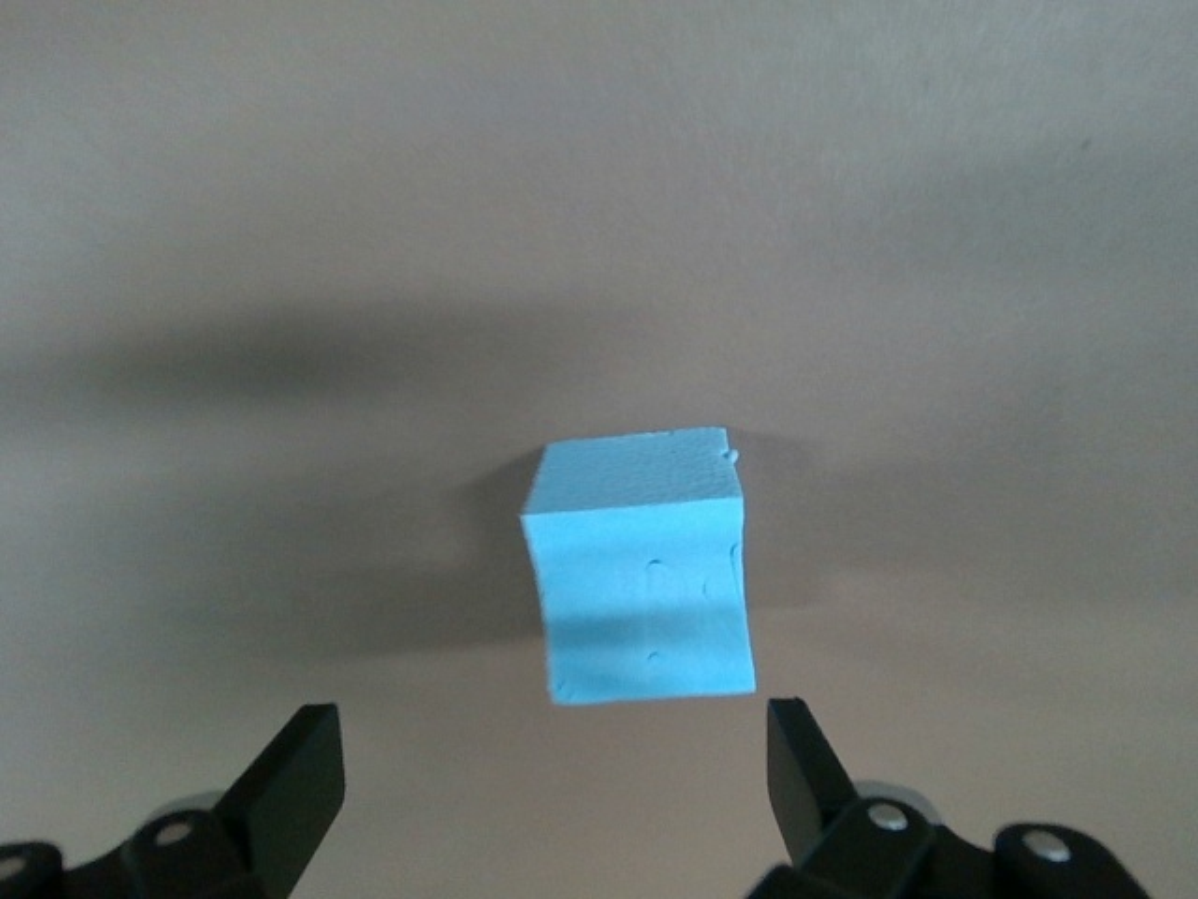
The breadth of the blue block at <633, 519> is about 5.1 cm.
